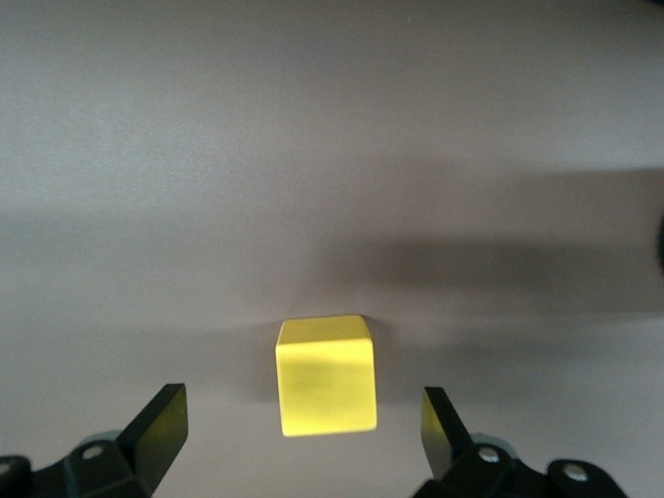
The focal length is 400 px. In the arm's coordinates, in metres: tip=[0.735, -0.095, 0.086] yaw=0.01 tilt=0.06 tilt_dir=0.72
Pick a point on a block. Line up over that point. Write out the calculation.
Block: at (325, 374)
Where the gripper would land: (309, 360)
Offset right in the image ≈ 0.009 m
Offset up in the image ≈ -0.007 m
Image right, in the arm's axes = (cos(yaw), sin(yaw)) = (cos(0.01), sin(0.01)) = (1.000, 0.010)
Image up, in the arm's axes = (-sin(yaw), cos(yaw)) = (-0.010, 1.000)
Move = offset right · image right + offset up · image up = 0.009 · (1.000, 0.010) + (-0.007) · (-0.010, 1.000) = (0.009, -0.007) m
Goal = tip + move = (0.735, -0.095) + (0.009, -0.007) = (0.744, -0.102) m
Length of the move = √(0.009² + (-0.007)²) = 0.011 m
Lined up before moving (within 0.02 m)? 0.011 < 0.02, so yes
